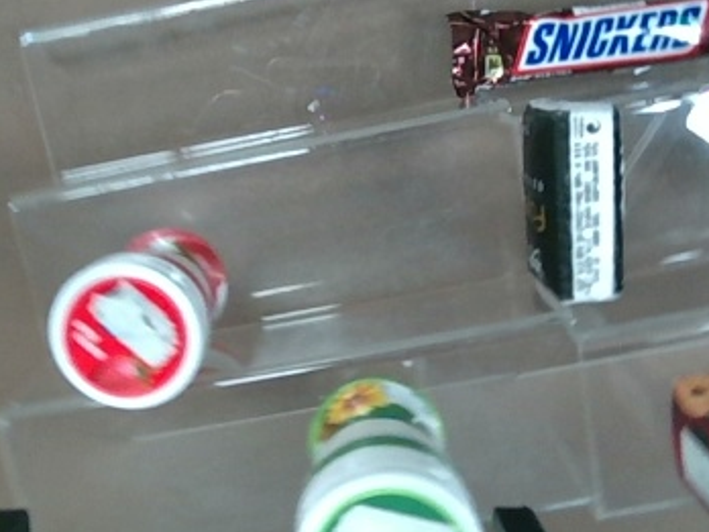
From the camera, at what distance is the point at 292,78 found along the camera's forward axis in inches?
16.73

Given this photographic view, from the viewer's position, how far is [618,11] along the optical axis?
0.375 m

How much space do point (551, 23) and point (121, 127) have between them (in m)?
0.233

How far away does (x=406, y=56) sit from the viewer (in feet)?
1.391

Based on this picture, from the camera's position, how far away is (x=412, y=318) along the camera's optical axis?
0.445m

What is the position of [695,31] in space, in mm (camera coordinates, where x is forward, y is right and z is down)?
(376, 162, -112)

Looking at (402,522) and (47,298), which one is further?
(47,298)

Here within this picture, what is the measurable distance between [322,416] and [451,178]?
0.617 ft

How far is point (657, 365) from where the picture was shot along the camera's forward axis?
0.312 m

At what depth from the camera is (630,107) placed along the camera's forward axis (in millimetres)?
421

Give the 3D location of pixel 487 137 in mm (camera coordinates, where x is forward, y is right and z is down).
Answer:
(433, 73, -71)

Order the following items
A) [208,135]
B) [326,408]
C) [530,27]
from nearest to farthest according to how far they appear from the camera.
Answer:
[326,408], [530,27], [208,135]

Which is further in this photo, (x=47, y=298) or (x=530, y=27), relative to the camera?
(x=47, y=298)

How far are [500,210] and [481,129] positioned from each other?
0.047 meters

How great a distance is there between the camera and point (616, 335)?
317mm

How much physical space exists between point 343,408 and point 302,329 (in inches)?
6.45

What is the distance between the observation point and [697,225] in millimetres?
441

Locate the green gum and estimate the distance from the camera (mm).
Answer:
(392, 526), 223 mm
